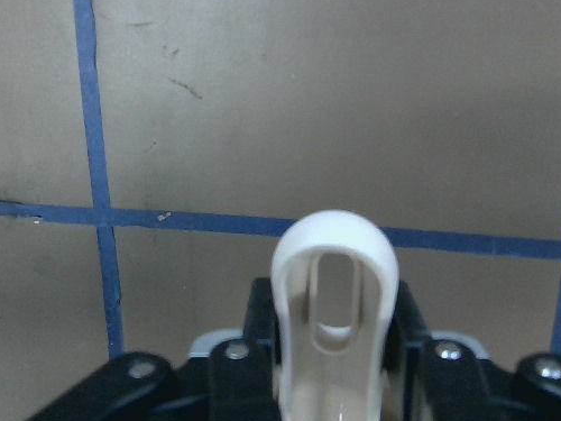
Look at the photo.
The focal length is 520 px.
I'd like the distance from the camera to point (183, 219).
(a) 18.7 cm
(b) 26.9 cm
(b) 26.9 cm
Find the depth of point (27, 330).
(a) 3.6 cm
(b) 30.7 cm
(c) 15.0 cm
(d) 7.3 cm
(b) 30.7 cm
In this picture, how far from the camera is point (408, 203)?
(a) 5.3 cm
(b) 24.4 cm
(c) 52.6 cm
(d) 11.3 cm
(b) 24.4 cm
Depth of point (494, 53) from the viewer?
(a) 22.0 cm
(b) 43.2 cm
(a) 22.0 cm
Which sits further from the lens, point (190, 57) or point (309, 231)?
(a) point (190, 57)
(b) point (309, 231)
(a) point (190, 57)
